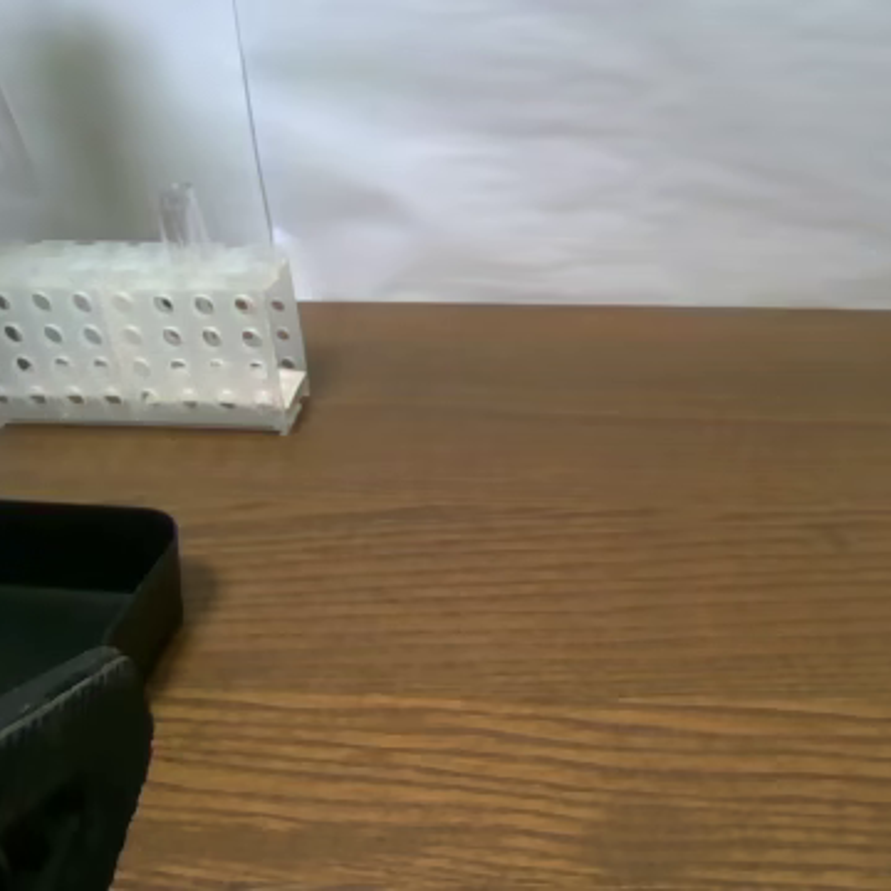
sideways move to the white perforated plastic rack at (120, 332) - left 253 mm
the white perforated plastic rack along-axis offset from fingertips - 323 mm
